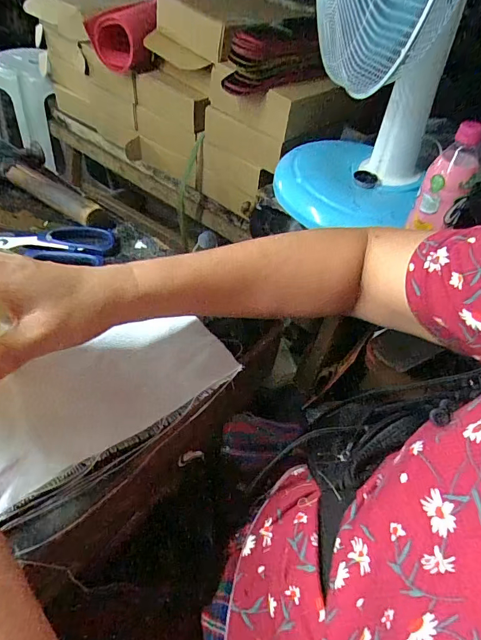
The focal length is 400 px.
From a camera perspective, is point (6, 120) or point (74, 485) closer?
point (74, 485)

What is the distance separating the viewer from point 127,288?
0.908 feet

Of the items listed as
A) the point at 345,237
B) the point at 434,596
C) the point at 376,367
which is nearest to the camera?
the point at 434,596

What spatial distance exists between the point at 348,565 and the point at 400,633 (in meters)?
0.068

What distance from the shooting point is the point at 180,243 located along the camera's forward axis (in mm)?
1221

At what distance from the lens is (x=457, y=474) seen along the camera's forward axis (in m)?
0.217

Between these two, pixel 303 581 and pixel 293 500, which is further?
pixel 293 500

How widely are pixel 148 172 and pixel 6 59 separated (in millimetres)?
709

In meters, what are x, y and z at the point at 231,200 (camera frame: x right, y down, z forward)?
(-0.021, -0.299, 1.003)

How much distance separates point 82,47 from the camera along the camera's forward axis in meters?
1.039

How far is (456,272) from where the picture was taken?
0.263m

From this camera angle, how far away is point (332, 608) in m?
0.244

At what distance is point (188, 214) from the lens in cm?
110.7

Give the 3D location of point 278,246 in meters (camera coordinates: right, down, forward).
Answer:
(0.030, -0.059, 0.323)

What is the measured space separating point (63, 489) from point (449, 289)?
0.935ft

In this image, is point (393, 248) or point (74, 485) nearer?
point (74, 485)

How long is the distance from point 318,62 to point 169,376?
76.1 centimetres

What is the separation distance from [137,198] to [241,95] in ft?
3.098

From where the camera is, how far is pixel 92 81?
110.0cm

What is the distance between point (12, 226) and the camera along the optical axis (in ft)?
1.490

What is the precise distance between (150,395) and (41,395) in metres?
0.077

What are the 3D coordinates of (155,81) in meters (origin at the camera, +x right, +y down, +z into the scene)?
(-0.197, -0.553, 0.938)

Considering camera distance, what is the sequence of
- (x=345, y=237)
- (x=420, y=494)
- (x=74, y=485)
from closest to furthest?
(x=420, y=494)
(x=74, y=485)
(x=345, y=237)
